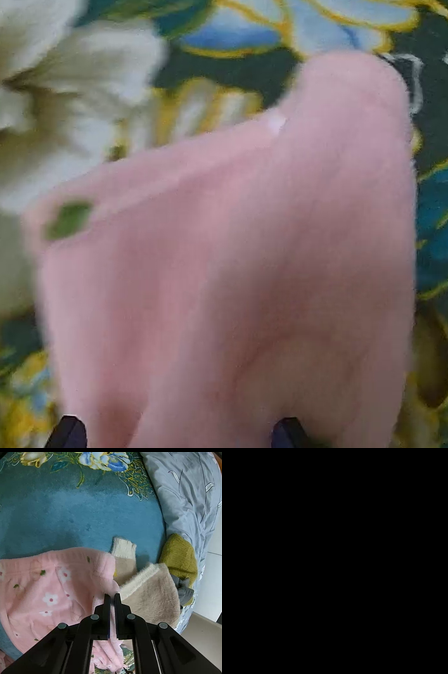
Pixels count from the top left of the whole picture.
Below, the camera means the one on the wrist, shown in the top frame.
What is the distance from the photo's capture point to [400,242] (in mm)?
136

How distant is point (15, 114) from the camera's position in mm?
191

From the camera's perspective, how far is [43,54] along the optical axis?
0.194 metres

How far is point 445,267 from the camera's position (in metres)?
0.158

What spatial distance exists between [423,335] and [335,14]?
0.162 metres

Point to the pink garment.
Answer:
(232,287)

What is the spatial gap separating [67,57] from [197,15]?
7.3cm

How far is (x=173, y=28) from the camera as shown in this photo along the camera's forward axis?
18.7cm

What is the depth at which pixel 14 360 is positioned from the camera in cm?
17.2

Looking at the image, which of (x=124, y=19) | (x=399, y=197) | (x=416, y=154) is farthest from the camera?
(x=124, y=19)

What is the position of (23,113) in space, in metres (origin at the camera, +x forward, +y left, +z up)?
(0.190, 0.105, 0.066)

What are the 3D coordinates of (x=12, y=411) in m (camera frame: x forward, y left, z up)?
(0.169, 0.113, -0.095)

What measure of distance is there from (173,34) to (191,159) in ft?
0.257

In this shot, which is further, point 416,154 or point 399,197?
point 416,154

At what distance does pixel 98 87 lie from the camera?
0.187 meters

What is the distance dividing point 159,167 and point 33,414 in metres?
0.140

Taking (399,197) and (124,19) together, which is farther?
(124,19)

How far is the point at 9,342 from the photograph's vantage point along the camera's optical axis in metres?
0.174
